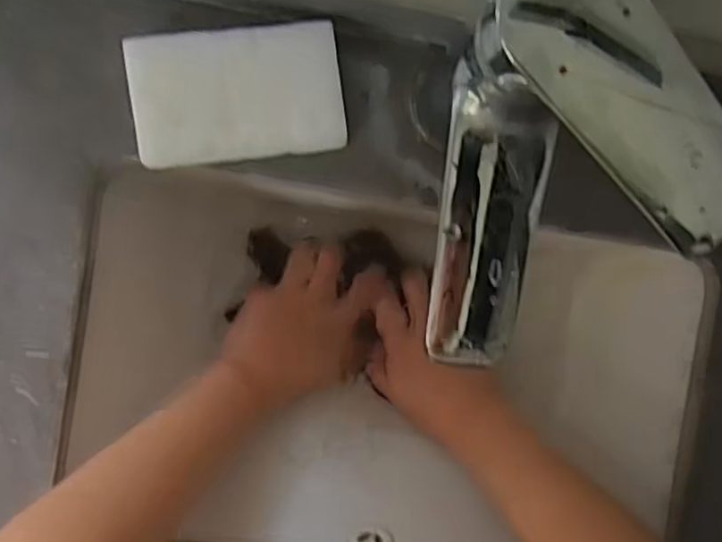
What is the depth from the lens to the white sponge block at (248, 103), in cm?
34.1
